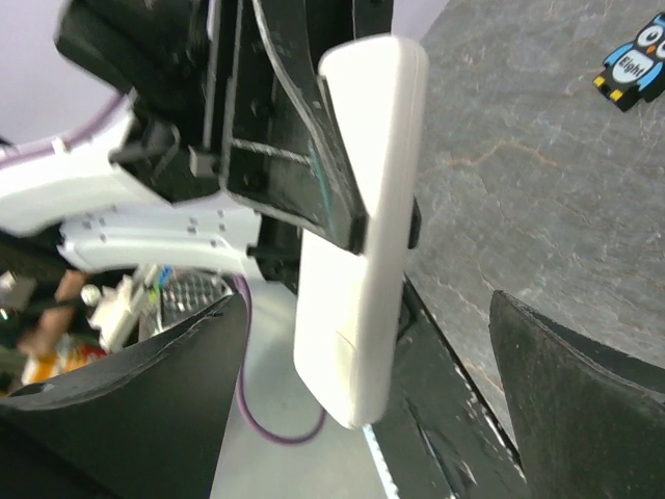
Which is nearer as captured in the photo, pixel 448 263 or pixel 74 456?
pixel 74 456

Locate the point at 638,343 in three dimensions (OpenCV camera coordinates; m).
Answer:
(0.206, 0.063, 0.283)

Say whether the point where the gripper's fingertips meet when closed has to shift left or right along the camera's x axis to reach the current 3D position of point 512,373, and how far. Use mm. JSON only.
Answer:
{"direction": "right", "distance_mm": 37}

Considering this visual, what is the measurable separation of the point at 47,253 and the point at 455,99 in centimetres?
46.6

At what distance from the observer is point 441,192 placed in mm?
492

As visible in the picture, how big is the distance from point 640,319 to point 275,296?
516 millimetres

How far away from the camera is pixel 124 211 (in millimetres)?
458

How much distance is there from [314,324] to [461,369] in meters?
0.259

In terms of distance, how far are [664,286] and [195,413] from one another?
31.1cm

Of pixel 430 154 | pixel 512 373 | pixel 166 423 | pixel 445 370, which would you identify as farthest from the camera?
pixel 430 154

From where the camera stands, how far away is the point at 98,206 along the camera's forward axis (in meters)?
0.383

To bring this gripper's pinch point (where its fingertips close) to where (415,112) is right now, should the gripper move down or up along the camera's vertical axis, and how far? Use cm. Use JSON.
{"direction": "up", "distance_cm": 5.9}

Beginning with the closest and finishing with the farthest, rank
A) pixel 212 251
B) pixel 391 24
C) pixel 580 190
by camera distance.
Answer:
pixel 391 24
pixel 580 190
pixel 212 251

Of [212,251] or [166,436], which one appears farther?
[212,251]

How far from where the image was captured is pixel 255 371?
0.678m

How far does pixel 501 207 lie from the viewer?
0.417 metres

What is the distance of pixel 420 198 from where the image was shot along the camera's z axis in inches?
20.38

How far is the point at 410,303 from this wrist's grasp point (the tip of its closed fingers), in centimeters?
32.9

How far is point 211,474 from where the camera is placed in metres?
0.118

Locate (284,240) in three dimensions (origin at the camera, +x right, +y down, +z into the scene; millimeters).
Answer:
(-45, -8, 438)

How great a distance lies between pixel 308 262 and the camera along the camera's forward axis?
178mm

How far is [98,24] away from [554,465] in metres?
0.273

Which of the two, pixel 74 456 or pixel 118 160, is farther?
pixel 118 160

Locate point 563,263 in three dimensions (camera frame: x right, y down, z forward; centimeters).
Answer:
(18.7, 1.1, 34.7)

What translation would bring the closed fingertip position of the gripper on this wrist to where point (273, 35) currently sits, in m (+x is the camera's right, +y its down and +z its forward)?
(-0.033, -0.095, 0.016)

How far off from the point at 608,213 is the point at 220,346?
32.5 centimetres

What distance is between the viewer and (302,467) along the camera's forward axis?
513 millimetres
